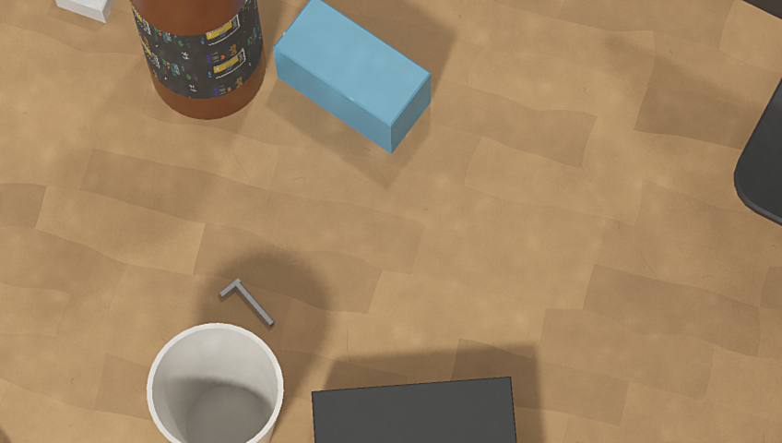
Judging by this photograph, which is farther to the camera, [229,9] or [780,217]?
[780,217]

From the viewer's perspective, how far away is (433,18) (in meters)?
1.68

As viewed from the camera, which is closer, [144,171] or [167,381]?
[167,381]

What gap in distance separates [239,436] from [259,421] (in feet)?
0.05

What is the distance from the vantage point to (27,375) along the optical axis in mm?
1608

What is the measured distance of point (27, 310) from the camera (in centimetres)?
162.0

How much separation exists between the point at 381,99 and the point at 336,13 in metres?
0.07

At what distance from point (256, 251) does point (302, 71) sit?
119 mm

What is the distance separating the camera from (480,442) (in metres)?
1.54

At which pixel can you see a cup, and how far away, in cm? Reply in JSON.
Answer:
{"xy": [215, 387], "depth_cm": 159.9}

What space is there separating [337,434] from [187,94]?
0.24 m

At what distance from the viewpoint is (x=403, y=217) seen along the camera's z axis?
1636 mm

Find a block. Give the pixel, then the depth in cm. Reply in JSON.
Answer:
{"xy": [352, 74], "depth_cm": 160.5}

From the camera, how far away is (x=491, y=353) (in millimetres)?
1610

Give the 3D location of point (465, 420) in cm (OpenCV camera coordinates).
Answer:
(4.5, 12.1, 154.6)

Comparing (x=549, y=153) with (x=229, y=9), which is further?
(x=549, y=153)

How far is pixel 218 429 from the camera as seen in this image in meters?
1.59

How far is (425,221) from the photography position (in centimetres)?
163.6

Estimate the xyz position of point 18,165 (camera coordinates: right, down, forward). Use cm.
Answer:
(-24.1, -3.6, 164.9)
